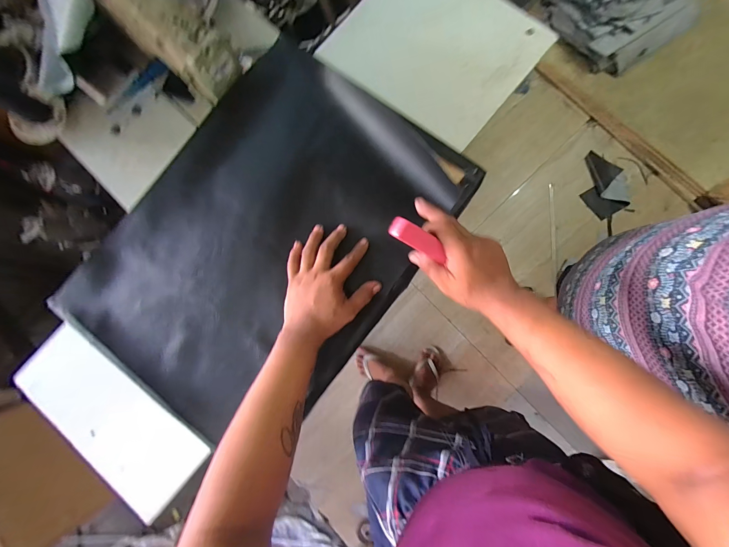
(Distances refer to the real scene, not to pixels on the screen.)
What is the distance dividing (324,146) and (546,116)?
1438 mm

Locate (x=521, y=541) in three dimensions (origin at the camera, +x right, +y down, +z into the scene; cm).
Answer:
(13.5, 23.0, 26.5)

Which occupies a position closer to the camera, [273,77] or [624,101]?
[273,77]

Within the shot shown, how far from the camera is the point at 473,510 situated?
31.0 cm

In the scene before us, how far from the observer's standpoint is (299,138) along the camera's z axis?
0.52 metres

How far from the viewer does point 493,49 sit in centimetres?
68.8

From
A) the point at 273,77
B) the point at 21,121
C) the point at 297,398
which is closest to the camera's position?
the point at 297,398

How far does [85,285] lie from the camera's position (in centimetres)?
51.7

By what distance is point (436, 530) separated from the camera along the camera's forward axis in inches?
12.04

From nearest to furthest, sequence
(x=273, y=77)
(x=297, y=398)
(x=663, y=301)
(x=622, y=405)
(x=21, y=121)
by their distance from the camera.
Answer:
(x=622, y=405) → (x=297, y=398) → (x=663, y=301) → (x=273, y=77) → (x=21, y=121)

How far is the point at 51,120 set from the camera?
698mm

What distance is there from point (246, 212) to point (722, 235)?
27.57 inches

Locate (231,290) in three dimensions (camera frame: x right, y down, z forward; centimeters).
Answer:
(-21.5, 2.7, 49.7)

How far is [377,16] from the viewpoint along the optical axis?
72.6cm

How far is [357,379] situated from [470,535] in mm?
1097

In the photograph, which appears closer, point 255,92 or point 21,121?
point 255,92

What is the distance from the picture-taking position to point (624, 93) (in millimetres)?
1390

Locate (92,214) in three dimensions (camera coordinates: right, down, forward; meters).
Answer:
(-1.281, -0.278, 1.445)

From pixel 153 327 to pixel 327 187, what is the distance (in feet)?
1.21

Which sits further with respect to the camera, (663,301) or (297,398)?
(663,301)

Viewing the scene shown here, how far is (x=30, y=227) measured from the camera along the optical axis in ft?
3.75

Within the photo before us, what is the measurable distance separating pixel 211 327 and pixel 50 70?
26.80 inches

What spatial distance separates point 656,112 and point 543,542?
1.87m
